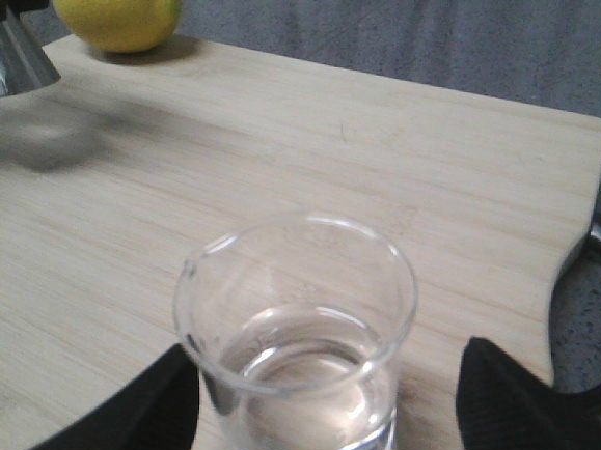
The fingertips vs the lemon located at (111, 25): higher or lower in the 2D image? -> lower
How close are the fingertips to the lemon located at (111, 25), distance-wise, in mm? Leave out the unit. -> 296
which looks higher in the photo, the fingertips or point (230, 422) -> the fingertips
